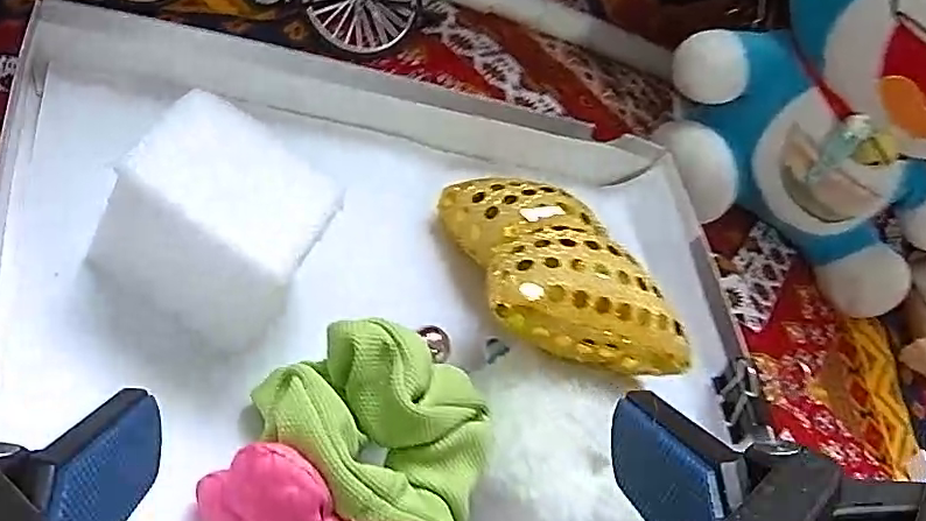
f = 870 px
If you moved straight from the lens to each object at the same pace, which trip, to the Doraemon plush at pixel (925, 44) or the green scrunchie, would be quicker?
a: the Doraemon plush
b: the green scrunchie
b
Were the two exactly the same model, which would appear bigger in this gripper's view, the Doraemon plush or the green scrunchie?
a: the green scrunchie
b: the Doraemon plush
a
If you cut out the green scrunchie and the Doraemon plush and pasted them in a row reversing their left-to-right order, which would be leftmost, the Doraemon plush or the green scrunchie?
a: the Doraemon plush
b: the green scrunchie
a
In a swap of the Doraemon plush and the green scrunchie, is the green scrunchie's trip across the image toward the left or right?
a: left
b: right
b
